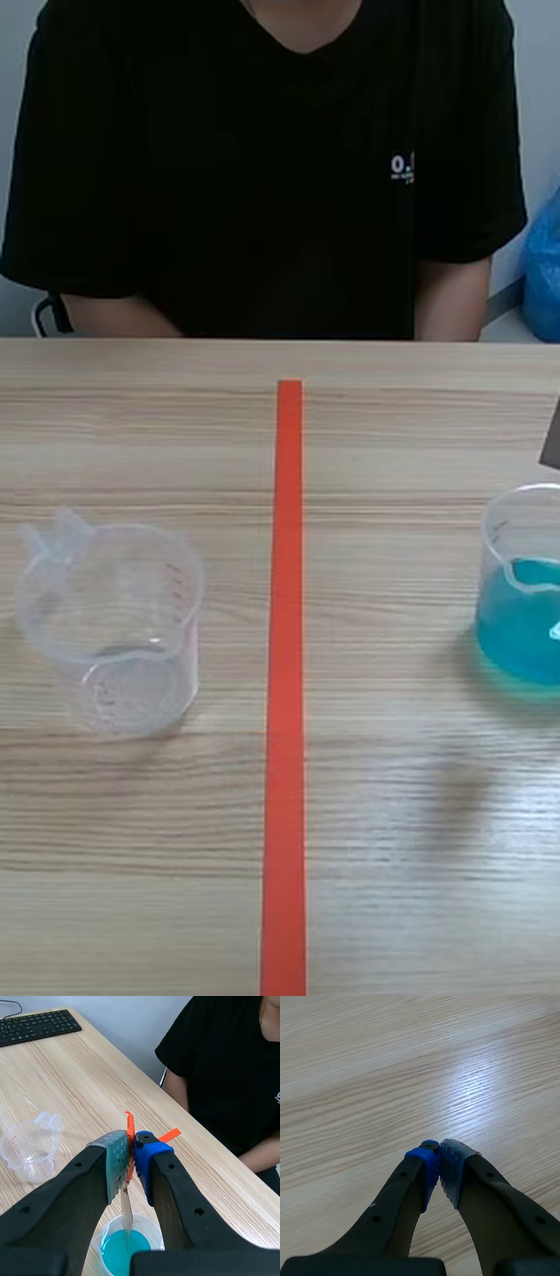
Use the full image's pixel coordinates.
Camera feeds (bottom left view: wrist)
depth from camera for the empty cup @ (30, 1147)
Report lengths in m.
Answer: 0.46 m
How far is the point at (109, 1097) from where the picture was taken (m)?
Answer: 0.60 m
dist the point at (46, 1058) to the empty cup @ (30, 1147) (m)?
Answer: 0.32 m
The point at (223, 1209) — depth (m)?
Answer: 0.46 m
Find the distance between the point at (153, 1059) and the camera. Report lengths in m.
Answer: 1.00 m
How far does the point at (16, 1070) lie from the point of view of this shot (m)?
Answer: 0.62 m
